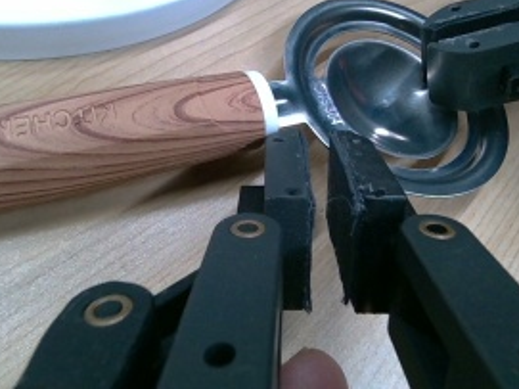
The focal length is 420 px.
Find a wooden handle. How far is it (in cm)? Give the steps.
Pixel: (60, 135)
Endpoints: (56, 101), (73, 189)
Size in the image = √((73 - 56)² + (189 - 101)²) = 90 px
Physical size ≈ 1.9 cm
Distance = focal length × physical size / size in the image = 420 × 1.9 / 90 = 8.9 cm
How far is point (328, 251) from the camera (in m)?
0.101
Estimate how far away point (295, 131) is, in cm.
9.3
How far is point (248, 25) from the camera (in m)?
0.135
